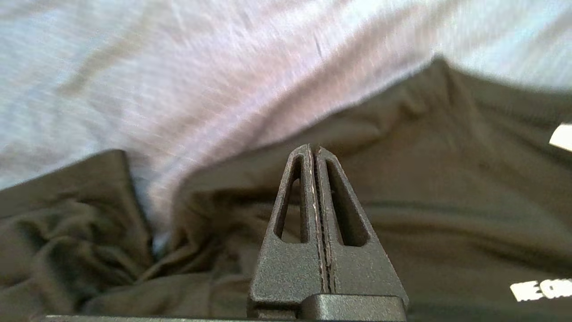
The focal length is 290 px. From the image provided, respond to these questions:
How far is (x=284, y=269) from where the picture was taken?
7.5 cm

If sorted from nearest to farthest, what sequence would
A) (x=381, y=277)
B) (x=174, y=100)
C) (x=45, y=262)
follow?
1. (x=381, y=277)
2. (x=45, y=262)
3. (x=174, y=100)

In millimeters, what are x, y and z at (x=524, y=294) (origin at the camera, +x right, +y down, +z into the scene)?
(131, 71, 159)

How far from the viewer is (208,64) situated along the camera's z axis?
0.714 feet

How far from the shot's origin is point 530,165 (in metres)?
0.175

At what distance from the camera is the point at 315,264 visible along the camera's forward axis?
77 millimetres

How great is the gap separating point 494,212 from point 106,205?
0.228m

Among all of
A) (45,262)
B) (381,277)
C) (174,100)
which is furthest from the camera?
(174,100)

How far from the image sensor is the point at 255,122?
8.05 inches

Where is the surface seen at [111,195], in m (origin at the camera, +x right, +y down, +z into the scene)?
(-0.104, 0.018, 0.173)

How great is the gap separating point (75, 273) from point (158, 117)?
10.8 centimetres

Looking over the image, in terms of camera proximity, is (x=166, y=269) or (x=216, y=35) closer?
(x=166, y=269)

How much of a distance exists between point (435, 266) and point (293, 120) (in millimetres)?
127

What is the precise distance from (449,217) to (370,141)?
2.49 inches

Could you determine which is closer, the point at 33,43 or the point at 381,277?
the point at 381,277

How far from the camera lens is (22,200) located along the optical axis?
0.577ft

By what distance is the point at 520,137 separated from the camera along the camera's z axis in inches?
7.01

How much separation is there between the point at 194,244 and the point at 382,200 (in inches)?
4.41

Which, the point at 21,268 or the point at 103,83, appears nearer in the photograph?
the point at 21,268

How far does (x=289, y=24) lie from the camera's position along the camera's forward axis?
227 millimetres

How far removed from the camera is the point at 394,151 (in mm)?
182

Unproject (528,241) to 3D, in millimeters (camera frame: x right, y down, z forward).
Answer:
(134, 42, 160)

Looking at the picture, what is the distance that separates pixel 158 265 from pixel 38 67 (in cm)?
18.3
